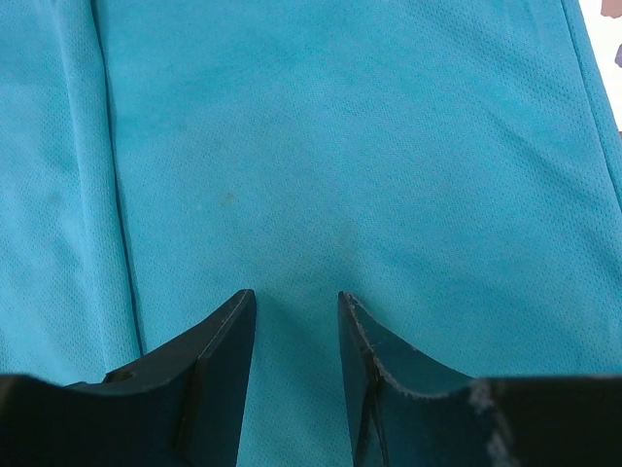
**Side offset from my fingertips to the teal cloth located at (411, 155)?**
4.6cm to the right

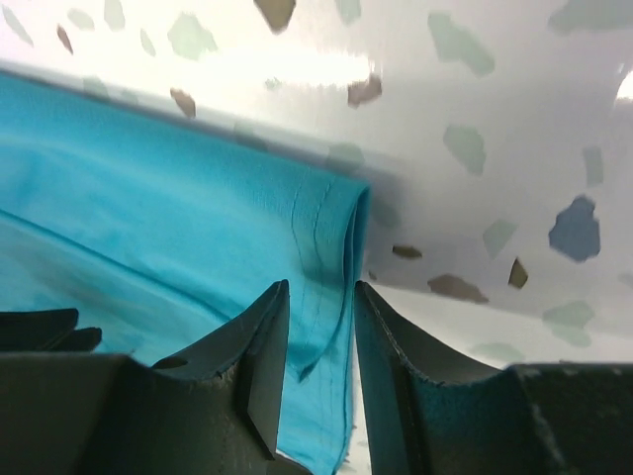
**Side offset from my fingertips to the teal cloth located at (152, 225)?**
8.5cm to the left

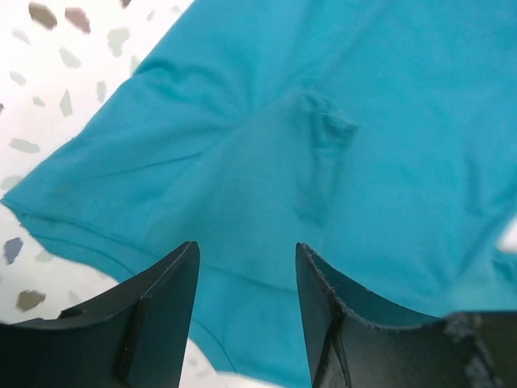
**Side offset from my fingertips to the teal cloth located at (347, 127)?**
7.6cm to the right

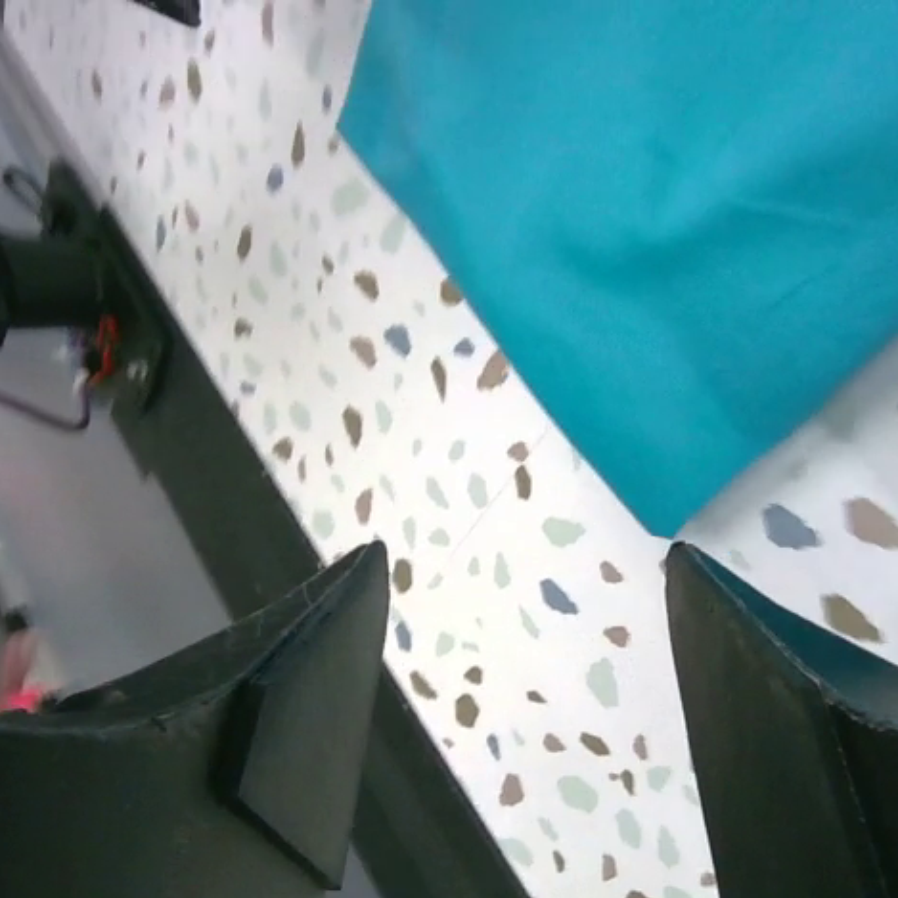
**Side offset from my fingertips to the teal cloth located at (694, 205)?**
4.5cm to the right

